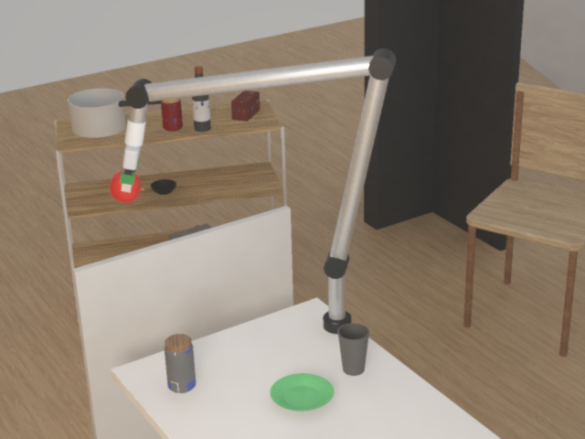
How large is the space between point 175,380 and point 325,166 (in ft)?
9.981

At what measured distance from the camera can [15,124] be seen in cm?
615.7

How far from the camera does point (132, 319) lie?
9.388ft

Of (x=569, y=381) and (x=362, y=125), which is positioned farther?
(x=569, y=381)

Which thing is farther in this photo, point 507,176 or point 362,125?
point 507,176

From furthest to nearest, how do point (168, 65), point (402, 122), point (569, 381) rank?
point (168, 65) → point (402, 122) → point (569, 381)

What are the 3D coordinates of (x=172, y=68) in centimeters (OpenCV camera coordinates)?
(-76.8, -96.7, 697.8)

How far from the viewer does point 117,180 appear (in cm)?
274.6

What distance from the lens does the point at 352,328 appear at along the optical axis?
8.723ft

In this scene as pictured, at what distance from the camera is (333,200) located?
5163mm

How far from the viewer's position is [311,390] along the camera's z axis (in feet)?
8.496

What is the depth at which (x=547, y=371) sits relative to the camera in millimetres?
3865

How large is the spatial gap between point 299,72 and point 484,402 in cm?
164.8

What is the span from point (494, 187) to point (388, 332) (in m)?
0.877

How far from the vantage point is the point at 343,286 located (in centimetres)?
277.4

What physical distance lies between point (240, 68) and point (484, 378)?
359.7 centimetres

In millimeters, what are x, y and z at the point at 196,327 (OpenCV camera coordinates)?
(-261, 296, 2987)
